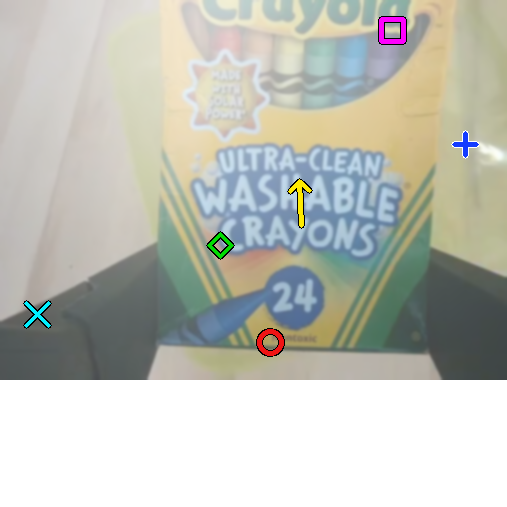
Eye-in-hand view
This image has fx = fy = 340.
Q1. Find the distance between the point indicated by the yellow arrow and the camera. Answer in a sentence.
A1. The range from the camera to the point indicated by the yellow arrow is 8.4cm.

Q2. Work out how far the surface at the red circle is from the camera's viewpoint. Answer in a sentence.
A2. The surface at the red circle lies at roughly 8.5cm from the camera.

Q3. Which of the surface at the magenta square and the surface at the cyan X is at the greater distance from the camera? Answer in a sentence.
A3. Comparing the surface at the magenta square with the surface at the cyan X, the object at greater depth is the surface at the magenta square.

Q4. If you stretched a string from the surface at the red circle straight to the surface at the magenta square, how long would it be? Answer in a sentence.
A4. Measured in 3D, the distance from the surface at the red circle to the surface at the magenta square is 8.2cm.

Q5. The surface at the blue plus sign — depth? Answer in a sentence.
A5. The camera is separated from the surface at the blue plus sign by 22.5cm.

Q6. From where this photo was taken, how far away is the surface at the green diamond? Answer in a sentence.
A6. The scene depth at the surface at the green diamond is 8.5cm.

